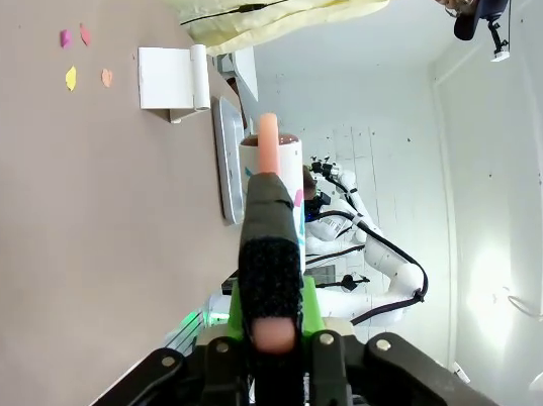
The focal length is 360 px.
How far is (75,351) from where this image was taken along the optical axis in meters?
0.307

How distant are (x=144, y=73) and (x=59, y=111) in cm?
22.3

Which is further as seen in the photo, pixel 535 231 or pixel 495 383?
pixel 495 383

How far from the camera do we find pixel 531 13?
66.83 inches

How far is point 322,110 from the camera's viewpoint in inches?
150.54

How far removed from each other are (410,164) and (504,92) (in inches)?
59.20

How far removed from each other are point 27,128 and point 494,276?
3292mm

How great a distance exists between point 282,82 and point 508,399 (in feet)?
12.617

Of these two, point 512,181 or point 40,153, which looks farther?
point 512,181

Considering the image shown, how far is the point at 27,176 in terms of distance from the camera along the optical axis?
0.894ft

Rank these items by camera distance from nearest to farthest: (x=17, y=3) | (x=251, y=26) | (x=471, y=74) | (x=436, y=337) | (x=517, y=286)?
(x=17, y=3), (x=251, y=26), (x=517, y=286), (x=471, y=74), (x=436, y=337)

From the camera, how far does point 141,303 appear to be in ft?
1.520

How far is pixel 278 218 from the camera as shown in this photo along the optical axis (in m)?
0.114

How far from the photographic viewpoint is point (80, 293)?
1.095 feet

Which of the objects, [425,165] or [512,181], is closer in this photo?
[512,181]

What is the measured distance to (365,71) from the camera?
3762 millimetres

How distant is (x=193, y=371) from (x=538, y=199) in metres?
2.639

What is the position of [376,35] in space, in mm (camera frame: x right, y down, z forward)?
(1010, -1608, 3160)

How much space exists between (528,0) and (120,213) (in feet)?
8.541

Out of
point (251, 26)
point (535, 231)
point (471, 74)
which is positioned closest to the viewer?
point (251, 26)

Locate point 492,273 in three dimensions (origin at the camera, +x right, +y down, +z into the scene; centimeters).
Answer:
(191.5, 59.7, 271.7)

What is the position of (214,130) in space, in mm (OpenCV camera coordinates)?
(-150, -193, 949)

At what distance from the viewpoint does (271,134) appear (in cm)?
17.1
